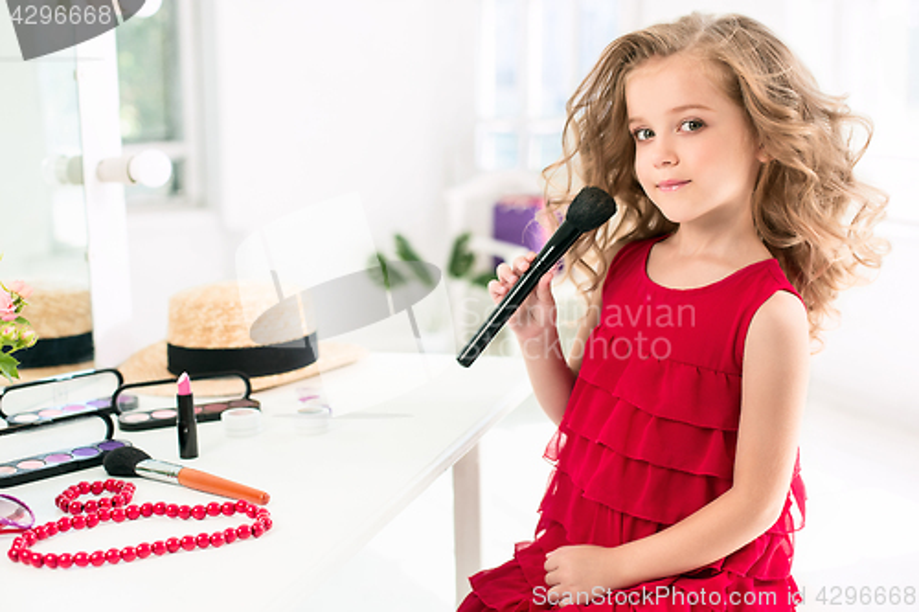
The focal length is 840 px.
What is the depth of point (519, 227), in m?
3.736
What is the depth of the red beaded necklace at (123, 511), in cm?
69.2
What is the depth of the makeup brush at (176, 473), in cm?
78.5
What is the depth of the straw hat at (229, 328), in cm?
109.9
